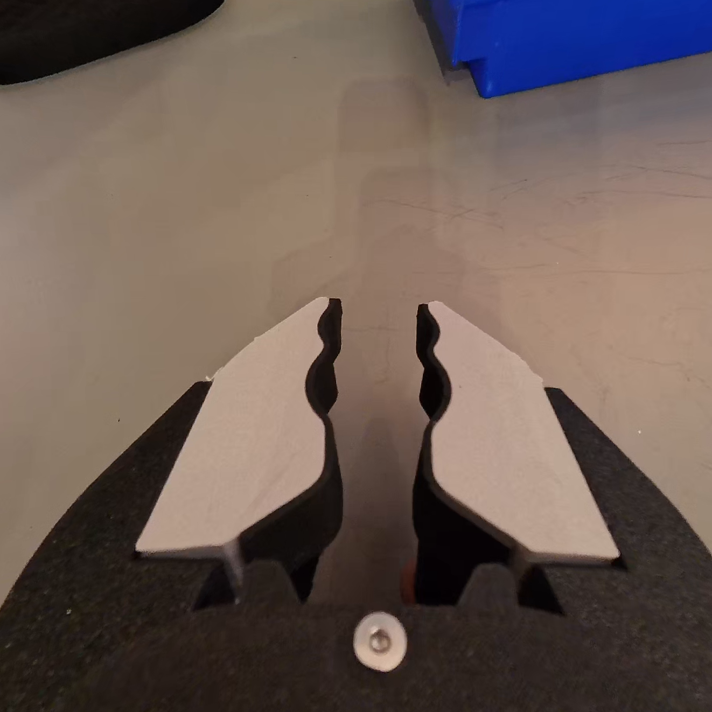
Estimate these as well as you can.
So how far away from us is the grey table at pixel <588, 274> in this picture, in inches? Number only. 7.0
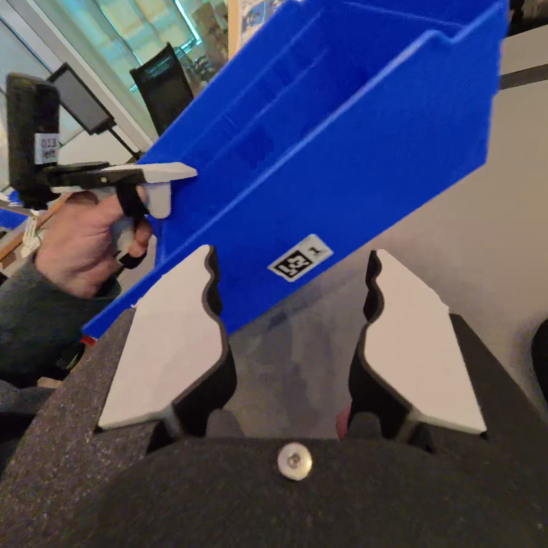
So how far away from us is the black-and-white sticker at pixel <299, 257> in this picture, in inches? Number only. 7.3
